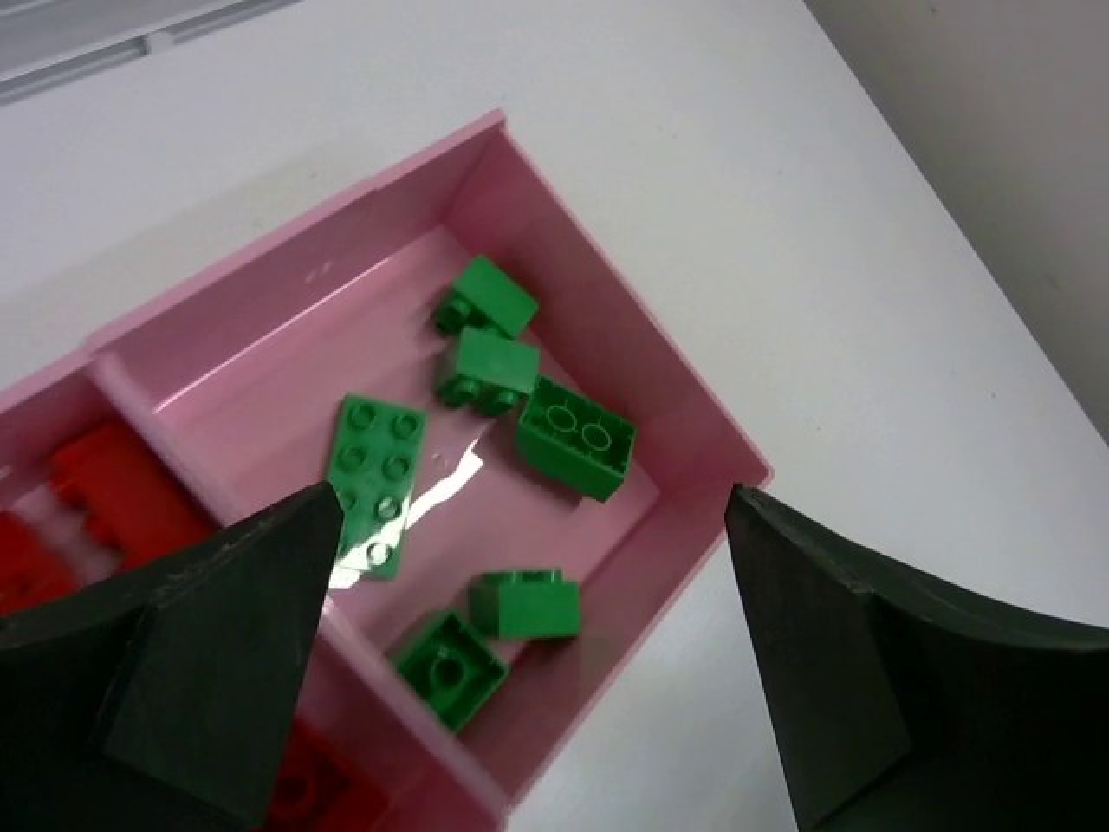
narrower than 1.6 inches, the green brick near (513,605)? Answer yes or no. Yes.
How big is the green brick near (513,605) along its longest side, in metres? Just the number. 0.041
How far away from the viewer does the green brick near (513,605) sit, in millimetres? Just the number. 238
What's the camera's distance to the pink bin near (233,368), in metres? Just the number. 0.243
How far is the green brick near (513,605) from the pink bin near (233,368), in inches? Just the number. 5.2
